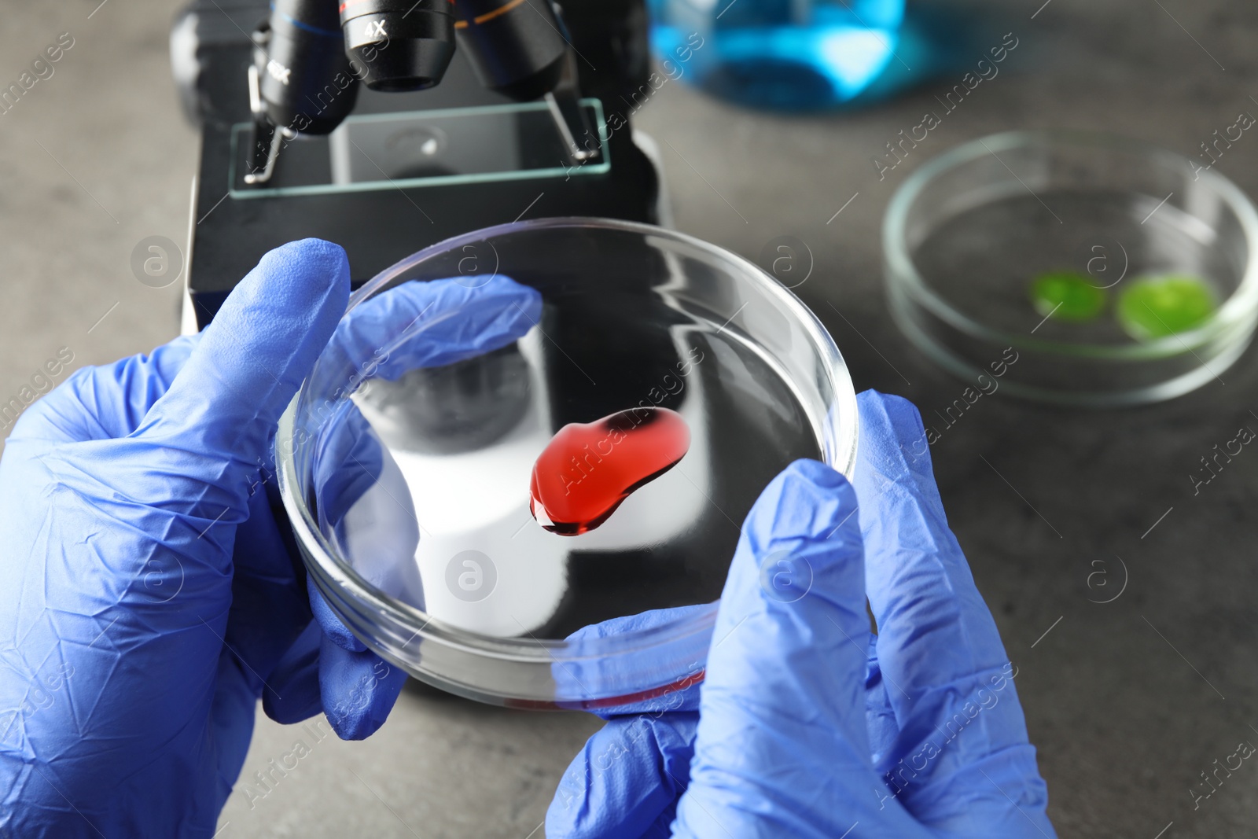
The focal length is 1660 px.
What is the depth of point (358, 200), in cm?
32.2
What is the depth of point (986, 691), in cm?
27.0
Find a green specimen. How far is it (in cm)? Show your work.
Pixel: (1165, 306)
Opposite edges: (1117, 314), (1214, 296)
Size in pixels = sqrt((1214 - 1117)^2 + (314 - 296)^2) = 99 px
True size: about 2.3 cm
Distance = focal length * true size / size in pixels = 1660 * 2.3 / 99 = 38.6 cm
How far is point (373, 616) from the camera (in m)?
0.26
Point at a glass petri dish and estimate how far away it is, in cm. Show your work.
Pixel: (482, 439)
Opposite edges: (316, 585), (814, 318)
Size in pixels = sqrt((814 - 316)^2 + (585 - 318)^2) = 565 px
True size: about 10.1 cm
Distance = focal length * true size / size in pixels = 1660 * 10.1 / 565 = 29.7 cm
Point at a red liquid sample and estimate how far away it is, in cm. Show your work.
Pixel: (603, 465)
Opposite edges: (532, 511), (681, 417)
Size in pixels = sqrt((681 - 532)^2 + (511 - 417)^2) = 176 px
True size: about 3.1 cm
Distance = focal length * true size / size in pixels = 1660 * 3.1 / 176 = 29.2 cm
